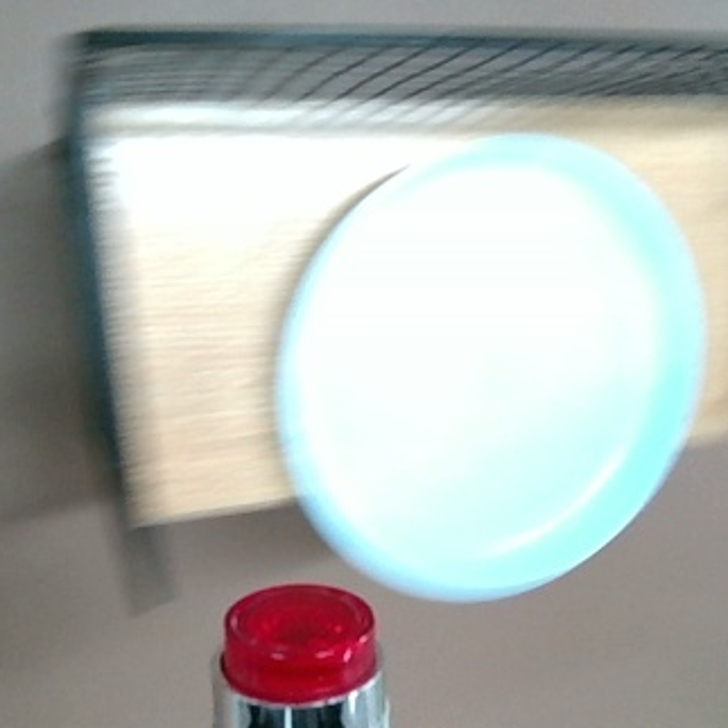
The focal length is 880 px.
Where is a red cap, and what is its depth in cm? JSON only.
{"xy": [297, 638], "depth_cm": 13.1}
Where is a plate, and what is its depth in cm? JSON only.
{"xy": [494, 340], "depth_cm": 35.3}
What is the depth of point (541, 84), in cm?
32.7
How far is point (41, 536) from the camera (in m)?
0.49
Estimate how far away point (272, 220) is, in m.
0.32
